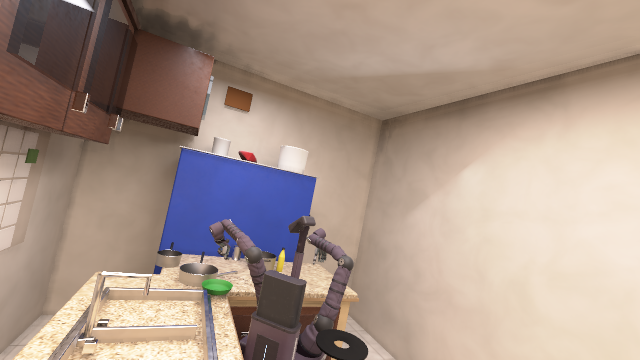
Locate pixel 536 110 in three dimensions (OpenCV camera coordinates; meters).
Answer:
(1.825, -0.586, 2.286)

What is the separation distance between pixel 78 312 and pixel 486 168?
3.11 metres

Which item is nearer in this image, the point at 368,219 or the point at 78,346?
the point at 78,346

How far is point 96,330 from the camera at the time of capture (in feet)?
3.65

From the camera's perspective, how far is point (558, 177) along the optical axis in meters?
2.06

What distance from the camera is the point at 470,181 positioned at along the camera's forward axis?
8.850ft

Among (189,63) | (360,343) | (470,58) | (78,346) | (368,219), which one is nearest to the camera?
(78,346)

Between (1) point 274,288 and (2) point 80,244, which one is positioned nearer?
(1) point 274,288

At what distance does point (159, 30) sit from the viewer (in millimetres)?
2773

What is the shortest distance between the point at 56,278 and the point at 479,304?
4.01m

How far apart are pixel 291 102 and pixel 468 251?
8.821 feet

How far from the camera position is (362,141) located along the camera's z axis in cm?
411.0

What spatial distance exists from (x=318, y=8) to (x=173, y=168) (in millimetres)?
2269

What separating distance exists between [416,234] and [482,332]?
111.8 cm

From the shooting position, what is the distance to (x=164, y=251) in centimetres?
220.1

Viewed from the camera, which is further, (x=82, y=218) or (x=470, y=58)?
(x=82, y=218)

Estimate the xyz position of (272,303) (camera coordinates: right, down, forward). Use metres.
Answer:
(-0.245, 0.636, 1.397)

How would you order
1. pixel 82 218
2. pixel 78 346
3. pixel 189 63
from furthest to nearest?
pixel 82 218
pixel 189 63
pixel 78 346

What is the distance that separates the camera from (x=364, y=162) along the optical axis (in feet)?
13.58

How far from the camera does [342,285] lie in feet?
5.19

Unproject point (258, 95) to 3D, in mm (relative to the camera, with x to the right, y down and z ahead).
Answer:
(-779, -1070, 3434)

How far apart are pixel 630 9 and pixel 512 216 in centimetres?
148.1

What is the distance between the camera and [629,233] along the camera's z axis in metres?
1.67
